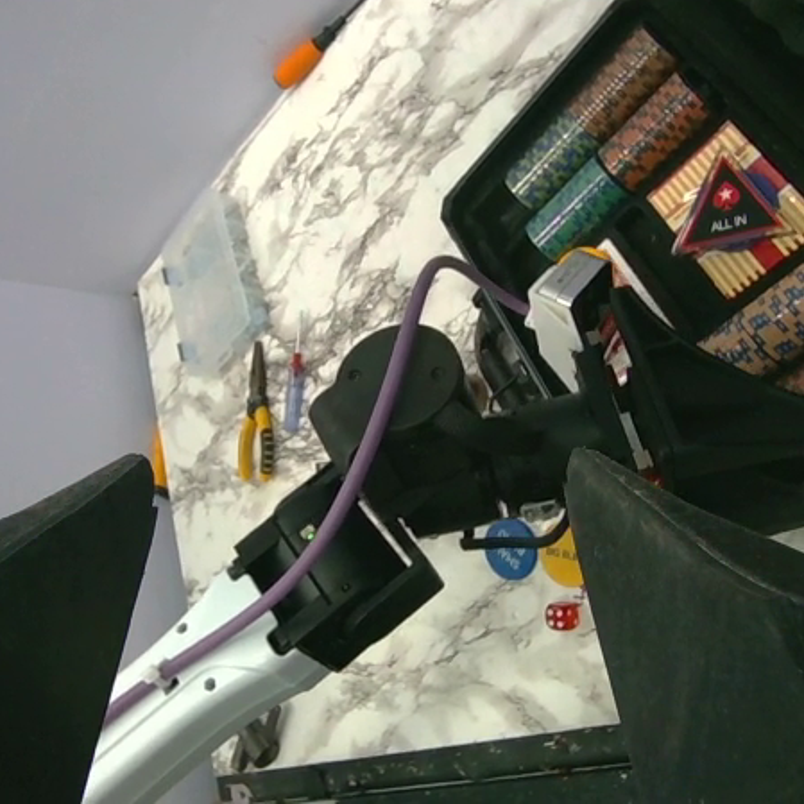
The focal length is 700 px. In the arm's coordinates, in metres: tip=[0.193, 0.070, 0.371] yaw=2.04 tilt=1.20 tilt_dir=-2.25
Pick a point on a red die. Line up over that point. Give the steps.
Red die: at (563, 616)
Where the gripper would land: (742, 470)
Error right in the image ~ -0.183 m
Error up in the image ~ -0.100 m
Image right, in the arm's axes = (cos(yaw), sin(yaw)) = (cos(2.04), sin(2.04)) = (-0.452, 0.892)
Image up, in the arm's axes = (-sin(yaw), cos(yaw)) = (-0.892, -0.452)
Move = error right * image right + error up * image up = -0.183 * (-0.452, 0.892) + (-0.100) * (-0.892, -0.452) = (0.172, -0.118) m
Goal = tip + move = (0.193, 0.070) + (0.172, -0.118) = (0.365, -0.048) m
Length of the move = sqrt(0.172**2 + (-0.118)**2) = 0.209 m
Lined up to begin with (within 0.02 m)? 0.209 >= 0.02, so no
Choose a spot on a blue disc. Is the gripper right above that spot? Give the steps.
Blue disc: at (511, 563)
Where the gripper would land: (742, 470)
Error right in the image ~ -0.236 m
Error up in the image ~ -0.067 m
Image right, in the arm's axes = (cos(yaw), sin(yaw)) = (cos(2.04), sin(2.04)) = (-0.452, 0.892)
Image up, in the arm's axes = (-sin(yaw), cos(yaw)) = (-0.892, -0.452)
Move = error right * image right + error up * image up = -0.236 * (-0.452, 0.892) + (-0.067) * (-0.892, -0.452) = (0.166, -0.180) m
Goal = tip + move = (0.193, 0.070) + (0.166, -0.180) = (0.359, -0.110) m
Length of the move = sqrt(0.166**2 + (-0.180)**2) = 0.245 m
Lined up (within 0.02 m)? 0.245 >= 0.02, so no
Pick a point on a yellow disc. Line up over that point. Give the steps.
Yellow disc: at (557, 557)
Where the gripper would land: (742, 470)
Error right in the image ~ -0.192 m
Error up in the image ~ -0.061 m
Image right, in the arm's axes = (cos(yaw), sin(yaw)) = (cos(2.04), sin(2.04)) = (-0.452, 0.892)
Image up, in the arm's axes = (-sin(yaw), cos(yaw)) = (-0.892, -0.452)
Move = error right * image right + error up * image up = -0.192 * (-0.452, 0.892) + (-0.061) * (-0.892, -0.452) = (0.141, -0.144) m
Goal = tip + move = (0.193, 0.070) + (0.141, -0.144) = (0.334, -0.074) m
Length of the move = sqrt(0.141**2 + (-0.144)**2) = 0.202 m
Lined up to begin with (within 0.02 m)? 0.202 >= 0.02, so no
